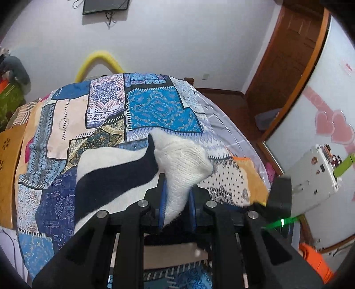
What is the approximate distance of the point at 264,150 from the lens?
1221 mm

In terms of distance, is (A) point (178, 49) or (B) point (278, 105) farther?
(B) point (278, 105)

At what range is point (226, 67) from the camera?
160.7 cm

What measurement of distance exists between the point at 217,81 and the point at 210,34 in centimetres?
73.7

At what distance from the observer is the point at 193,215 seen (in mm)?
72

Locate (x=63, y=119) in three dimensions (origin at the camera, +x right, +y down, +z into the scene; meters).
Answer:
(-0.460, -0.096, 0.396)

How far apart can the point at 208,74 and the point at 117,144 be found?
166.9 cm

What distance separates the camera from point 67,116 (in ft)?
1.33

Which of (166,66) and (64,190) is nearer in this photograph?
(64,190)

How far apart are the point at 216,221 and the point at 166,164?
0.06 m

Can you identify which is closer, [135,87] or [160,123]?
[160,123]

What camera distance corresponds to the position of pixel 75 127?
0.41 m

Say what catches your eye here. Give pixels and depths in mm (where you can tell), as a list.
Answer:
- patchwork quilt (67,124): 396 mm
- small garment (124,175)

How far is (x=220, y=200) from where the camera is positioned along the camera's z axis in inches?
13.26

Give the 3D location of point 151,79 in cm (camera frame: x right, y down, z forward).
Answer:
(-12.3, -29.8, 58.6)

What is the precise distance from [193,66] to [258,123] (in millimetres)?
1094

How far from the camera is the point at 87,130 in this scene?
41.5cm

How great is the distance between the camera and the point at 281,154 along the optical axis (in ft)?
3.51
